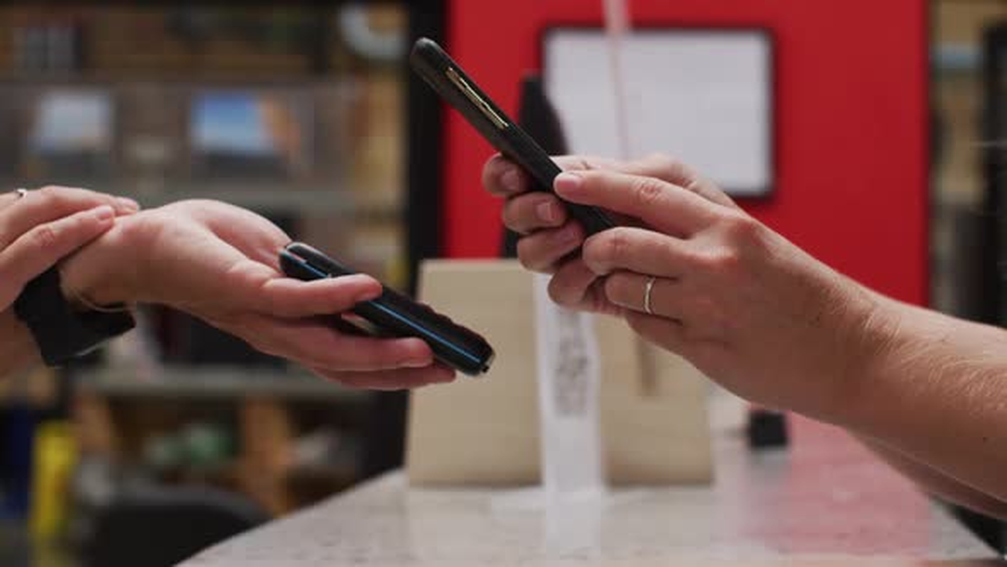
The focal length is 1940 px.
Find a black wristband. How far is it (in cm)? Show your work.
Position in the image: (64, 321)
Edges: (16, 301), (118, 335)
Span in the image = √((118 − 16)² + (335 − 301)²) = 108 px
Real span ≈ 6.9 cm
Depth = focal length × real span / span in the image = 1940 × 6.9 / 108 = 123.9 cm
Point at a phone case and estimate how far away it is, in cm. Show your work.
Position in the image: (396, 313)
Edges: (280, 251), (490, 364)
Span in the image = √((490 − 280)² + (364 − 251)²) = 238 px
Real span ≈ 14.6 cm
Depth = focal length × real span / span in the image = 1940 × 14.6 / 238 = 119.0 cm
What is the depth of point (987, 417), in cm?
113.9
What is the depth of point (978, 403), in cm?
114.2
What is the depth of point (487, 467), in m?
1.549
